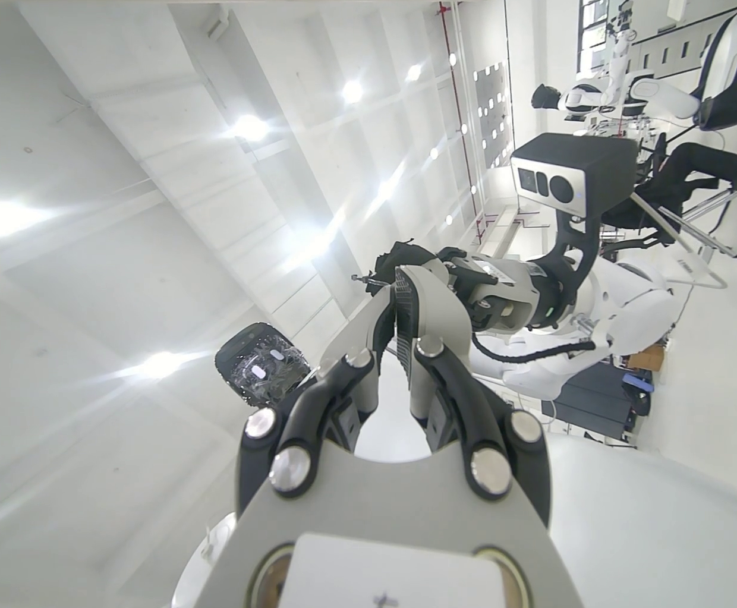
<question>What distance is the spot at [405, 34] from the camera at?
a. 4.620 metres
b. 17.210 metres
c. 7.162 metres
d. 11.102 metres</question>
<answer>a</answer>
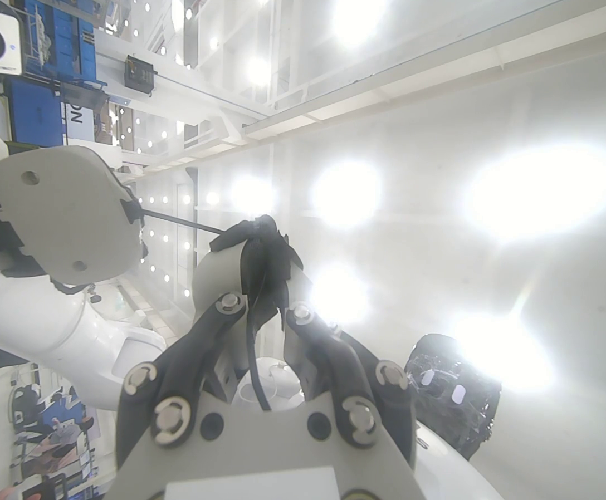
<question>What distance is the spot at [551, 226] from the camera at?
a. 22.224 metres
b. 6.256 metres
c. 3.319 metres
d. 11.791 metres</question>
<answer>c</answer>
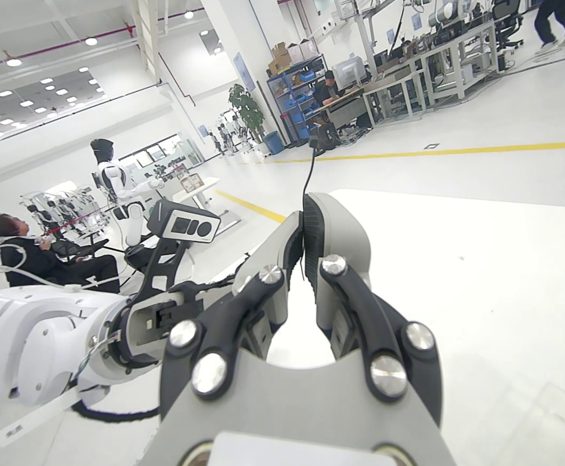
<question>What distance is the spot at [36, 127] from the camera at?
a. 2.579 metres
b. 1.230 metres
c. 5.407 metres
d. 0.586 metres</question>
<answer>c</answer>
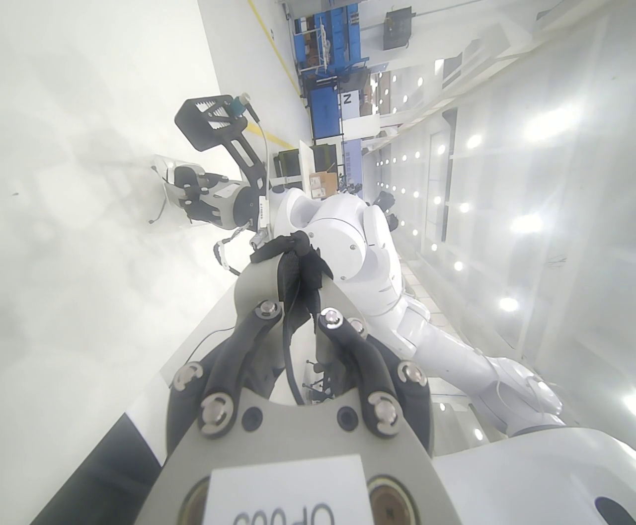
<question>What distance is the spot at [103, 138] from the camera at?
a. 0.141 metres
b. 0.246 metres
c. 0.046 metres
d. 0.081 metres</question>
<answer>b</answer>
